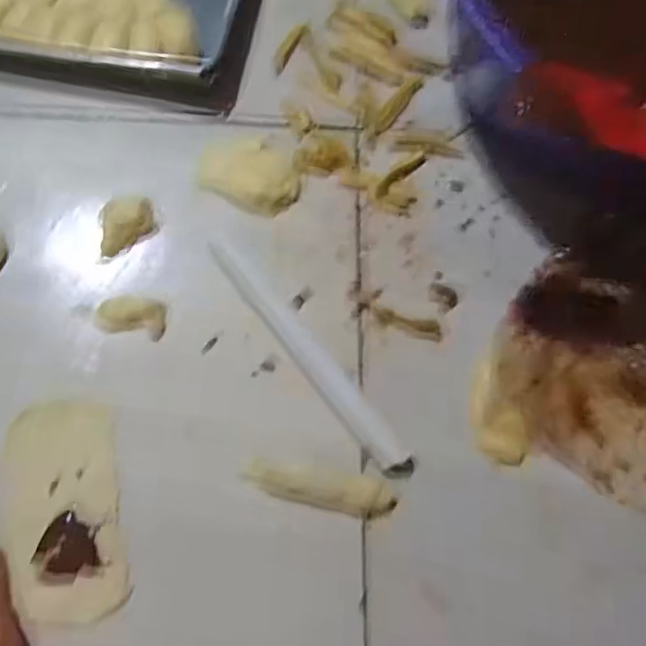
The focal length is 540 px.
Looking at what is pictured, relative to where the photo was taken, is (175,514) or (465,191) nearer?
(175,514)

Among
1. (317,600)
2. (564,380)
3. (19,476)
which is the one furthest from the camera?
(564,380)

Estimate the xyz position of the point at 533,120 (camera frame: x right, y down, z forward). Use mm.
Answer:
(184, -183, 501)

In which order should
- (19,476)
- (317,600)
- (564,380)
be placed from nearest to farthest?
(19,476)
(317,600)
(564,380)

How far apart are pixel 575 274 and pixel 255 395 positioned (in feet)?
0.939

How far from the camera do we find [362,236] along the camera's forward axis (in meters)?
0.486

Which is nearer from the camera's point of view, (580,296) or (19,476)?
(19,476)

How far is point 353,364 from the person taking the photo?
18.32 inches

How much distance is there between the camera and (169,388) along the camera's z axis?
0.441m

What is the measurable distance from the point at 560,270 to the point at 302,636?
0.352 m

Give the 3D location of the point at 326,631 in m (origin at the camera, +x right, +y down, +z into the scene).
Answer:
(-0.003, 0.218, 0.436)

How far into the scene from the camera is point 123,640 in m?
0.403

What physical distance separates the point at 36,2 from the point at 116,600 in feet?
1.760

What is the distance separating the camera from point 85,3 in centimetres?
47.2

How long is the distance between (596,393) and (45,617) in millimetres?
447

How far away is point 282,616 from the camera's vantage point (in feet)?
1.428

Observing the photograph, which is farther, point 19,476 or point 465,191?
point 465,191

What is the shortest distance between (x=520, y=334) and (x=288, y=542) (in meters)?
0.252

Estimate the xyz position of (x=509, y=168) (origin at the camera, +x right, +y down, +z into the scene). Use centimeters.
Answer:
(16.6, -14.5, 51.8)

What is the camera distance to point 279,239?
473 mm

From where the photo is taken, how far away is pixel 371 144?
1.660ft

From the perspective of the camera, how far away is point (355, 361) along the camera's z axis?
466 millimetres

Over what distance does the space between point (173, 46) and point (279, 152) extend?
0.151 metres
